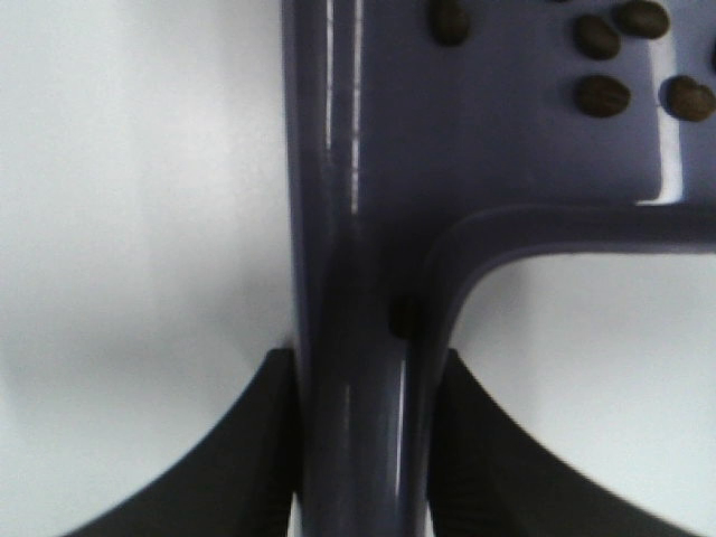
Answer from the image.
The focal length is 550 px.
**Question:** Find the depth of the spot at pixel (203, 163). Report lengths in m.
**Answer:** 0.115 metres.

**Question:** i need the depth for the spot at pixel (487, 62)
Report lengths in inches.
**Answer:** Somewhere near 4.6 inches.

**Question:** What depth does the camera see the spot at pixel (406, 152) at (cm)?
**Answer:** Around 12.1 centimetres.

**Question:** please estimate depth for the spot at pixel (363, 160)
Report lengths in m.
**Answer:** The depth is 0.120 metres.

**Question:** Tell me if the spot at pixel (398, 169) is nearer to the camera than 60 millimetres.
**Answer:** No

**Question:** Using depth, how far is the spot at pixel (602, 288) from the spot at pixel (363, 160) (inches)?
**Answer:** ~2.5 inches

